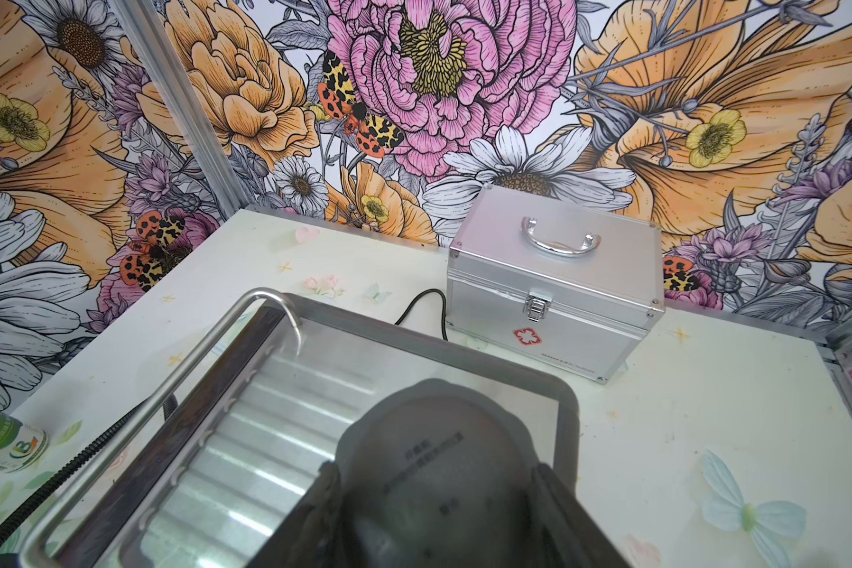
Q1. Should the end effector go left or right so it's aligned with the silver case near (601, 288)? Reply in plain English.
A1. To reach the silver case near (601, 288), the hand has to go right.

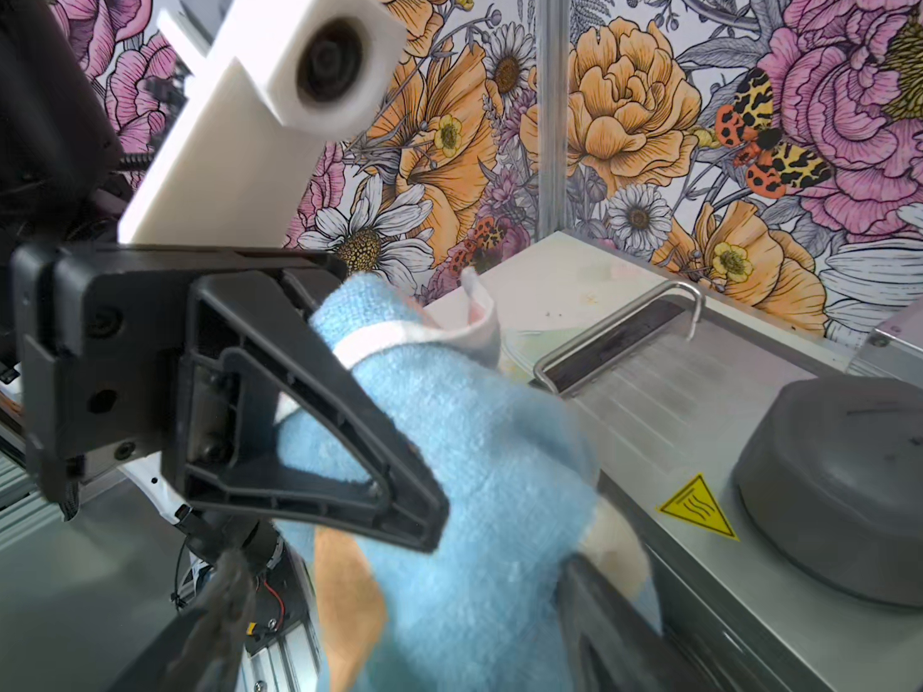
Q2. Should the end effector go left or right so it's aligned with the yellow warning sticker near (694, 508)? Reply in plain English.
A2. To reach the yellow warning sticker near (694, 508), the hand has to go right.

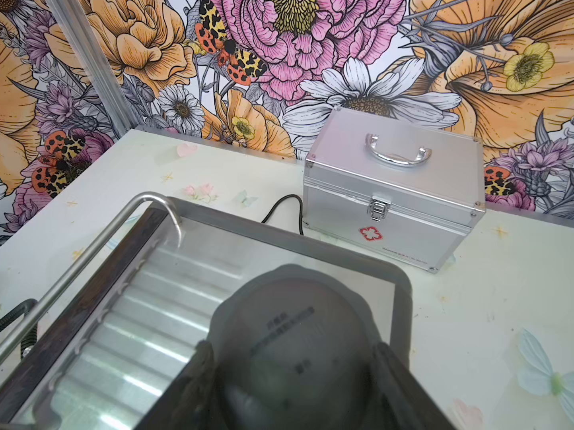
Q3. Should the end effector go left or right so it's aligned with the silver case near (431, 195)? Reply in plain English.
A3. To reach the silver case near (431, 195), the hand has to go right.

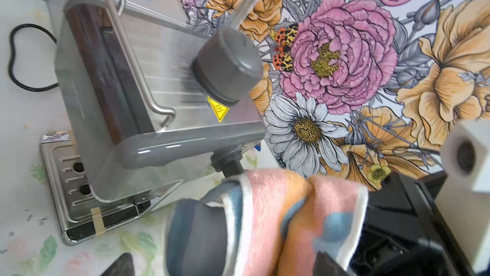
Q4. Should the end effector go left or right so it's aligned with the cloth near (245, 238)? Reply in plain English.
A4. To reach the cloth near (245, 238), the hand has to go right.

